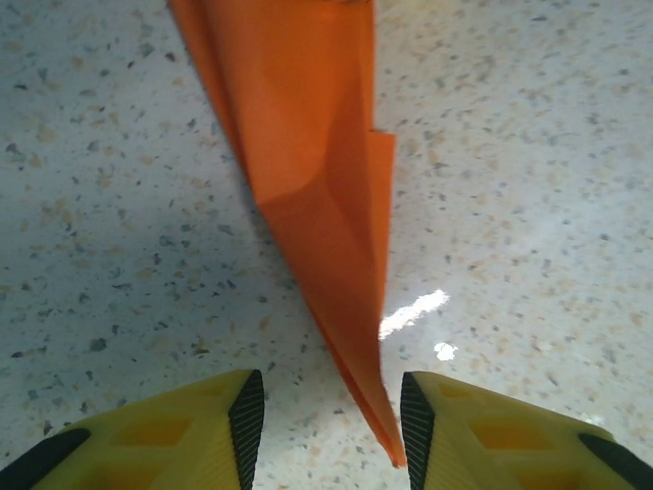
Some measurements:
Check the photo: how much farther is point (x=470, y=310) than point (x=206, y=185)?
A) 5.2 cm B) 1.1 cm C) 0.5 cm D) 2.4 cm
D
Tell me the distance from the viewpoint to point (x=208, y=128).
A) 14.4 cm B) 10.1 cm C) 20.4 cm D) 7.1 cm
B
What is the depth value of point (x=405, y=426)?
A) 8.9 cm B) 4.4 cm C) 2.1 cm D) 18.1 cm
A
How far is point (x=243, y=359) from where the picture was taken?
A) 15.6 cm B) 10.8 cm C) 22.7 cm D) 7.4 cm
B
